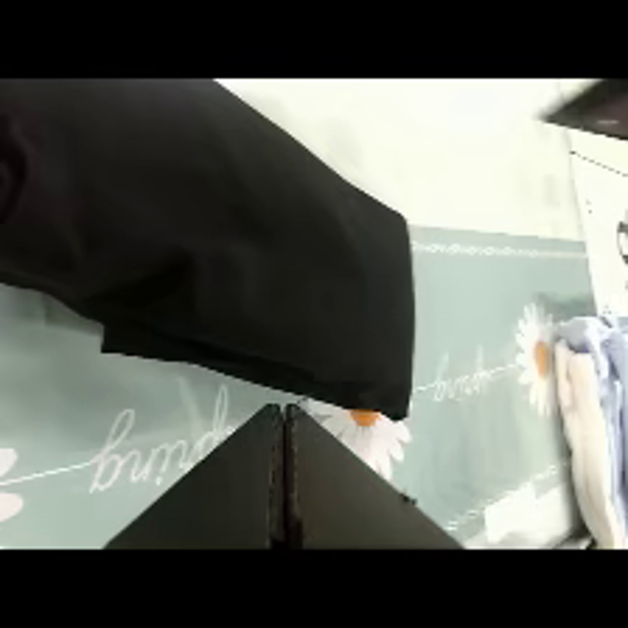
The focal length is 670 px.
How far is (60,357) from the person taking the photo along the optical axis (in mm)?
314

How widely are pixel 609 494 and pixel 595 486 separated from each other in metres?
0.01

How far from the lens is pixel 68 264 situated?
0.31 metres

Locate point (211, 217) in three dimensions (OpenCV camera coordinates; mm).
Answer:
(-43, -57, 358)

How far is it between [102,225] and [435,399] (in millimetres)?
320

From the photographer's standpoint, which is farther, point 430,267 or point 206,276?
point 430,267

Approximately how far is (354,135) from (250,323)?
8.10 inches

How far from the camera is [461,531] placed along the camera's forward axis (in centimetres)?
54.0

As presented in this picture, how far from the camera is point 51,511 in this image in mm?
302

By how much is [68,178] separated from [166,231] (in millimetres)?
53

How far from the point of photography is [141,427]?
0.34m

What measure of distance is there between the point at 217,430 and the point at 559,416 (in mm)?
457

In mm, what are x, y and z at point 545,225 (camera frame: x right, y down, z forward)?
(276, -109, 736)

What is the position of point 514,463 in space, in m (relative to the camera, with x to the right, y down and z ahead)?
(0.203, 0.128, 0.617)

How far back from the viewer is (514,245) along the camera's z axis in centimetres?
67.5

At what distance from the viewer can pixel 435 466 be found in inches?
20.73

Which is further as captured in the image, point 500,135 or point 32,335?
point 500,135

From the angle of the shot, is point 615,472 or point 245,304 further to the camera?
point 615,472

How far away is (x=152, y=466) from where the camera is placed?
342mm

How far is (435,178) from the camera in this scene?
584 mm

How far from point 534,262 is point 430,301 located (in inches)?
8.34
